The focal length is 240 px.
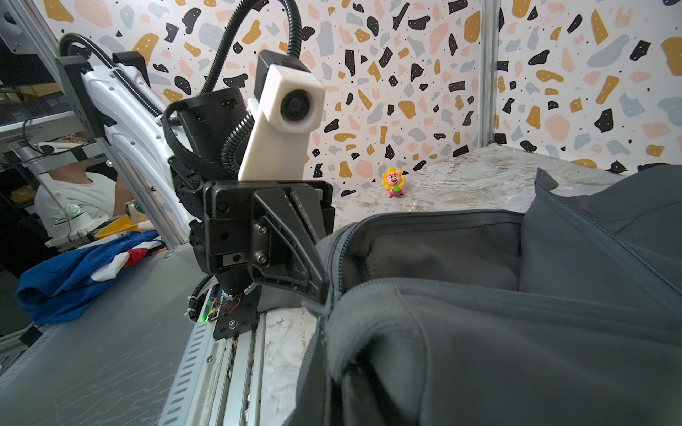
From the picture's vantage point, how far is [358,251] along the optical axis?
13.5 cm

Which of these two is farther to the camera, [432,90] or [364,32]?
[432,90]

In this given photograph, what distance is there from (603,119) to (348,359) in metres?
0.723

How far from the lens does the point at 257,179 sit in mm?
184

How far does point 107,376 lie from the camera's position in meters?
0.369

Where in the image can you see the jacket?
[516, 351]

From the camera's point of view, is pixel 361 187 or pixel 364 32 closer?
pixel 364 32

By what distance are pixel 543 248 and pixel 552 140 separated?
1.709 feet

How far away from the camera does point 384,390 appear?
0.216 ft

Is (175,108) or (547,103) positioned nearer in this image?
(175,108)

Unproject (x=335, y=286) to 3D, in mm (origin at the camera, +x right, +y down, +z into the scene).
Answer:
(0, 35, 117)

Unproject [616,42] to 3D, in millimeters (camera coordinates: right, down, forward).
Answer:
(520, -292, 440)

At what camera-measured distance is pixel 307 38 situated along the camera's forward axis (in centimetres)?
60.6

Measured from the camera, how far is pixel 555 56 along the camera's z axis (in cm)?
53.8

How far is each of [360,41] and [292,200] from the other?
2.052ft

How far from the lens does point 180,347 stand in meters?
0.380

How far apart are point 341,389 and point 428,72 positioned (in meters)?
0.793

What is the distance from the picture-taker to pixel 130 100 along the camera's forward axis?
29.6 cm
